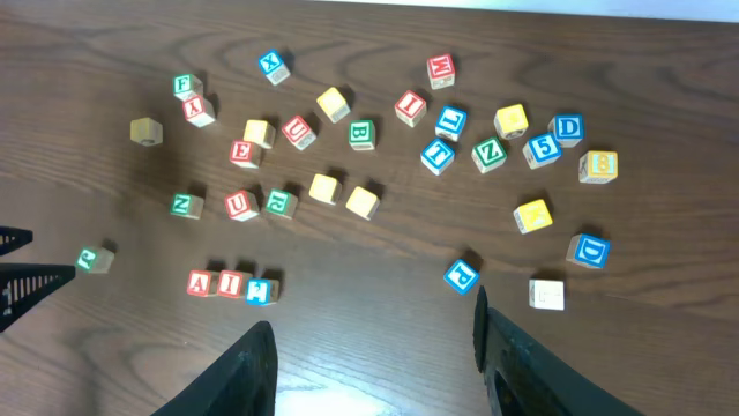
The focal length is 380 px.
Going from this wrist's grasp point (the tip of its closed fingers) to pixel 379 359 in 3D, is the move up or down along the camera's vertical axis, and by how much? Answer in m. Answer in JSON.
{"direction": "down", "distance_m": 0.154}

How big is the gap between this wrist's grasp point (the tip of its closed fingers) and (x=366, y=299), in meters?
0.389

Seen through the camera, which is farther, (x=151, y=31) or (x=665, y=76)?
(x=151, y=31)

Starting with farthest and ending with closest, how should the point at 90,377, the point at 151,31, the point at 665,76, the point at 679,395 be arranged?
the point at 151,31 > the point at 90,377 > the point at 665,76 > the point at 679,395

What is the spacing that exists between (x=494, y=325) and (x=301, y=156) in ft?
1.532

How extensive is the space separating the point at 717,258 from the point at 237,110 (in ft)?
2.073

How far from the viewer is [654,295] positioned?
16.44 inches

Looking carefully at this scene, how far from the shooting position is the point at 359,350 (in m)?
0.466

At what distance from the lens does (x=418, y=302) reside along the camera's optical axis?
463 millimetres

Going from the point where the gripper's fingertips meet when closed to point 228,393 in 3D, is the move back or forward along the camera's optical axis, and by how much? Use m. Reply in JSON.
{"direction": "back", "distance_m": 0.030}

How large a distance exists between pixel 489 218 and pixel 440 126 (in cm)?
12.9

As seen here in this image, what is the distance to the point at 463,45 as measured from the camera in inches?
20.04

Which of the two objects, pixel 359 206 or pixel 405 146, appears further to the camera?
pixel 405 146

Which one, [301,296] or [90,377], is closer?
[301,296]

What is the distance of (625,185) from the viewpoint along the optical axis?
44.2 centimetres

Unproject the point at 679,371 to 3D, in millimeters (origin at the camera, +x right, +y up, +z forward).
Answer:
(339, -179, 401)

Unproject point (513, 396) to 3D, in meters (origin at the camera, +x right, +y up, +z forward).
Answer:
(0.032, -0.041, 0.080)

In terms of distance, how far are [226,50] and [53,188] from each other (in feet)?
1.169

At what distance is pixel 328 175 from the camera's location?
20.17 inches

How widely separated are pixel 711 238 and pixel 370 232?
0.390 metres

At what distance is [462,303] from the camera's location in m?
0.453

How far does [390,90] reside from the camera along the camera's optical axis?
517 mm

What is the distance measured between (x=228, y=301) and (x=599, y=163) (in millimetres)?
494

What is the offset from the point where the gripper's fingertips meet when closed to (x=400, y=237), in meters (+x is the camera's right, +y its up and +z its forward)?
(0.044, -0.005, 0.385)

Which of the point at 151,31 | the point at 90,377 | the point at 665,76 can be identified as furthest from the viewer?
the point at 151,31

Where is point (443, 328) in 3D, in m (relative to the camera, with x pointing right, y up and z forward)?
(0.095, -0.148, 0.452)

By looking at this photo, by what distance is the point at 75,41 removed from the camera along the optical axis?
0.640 metres
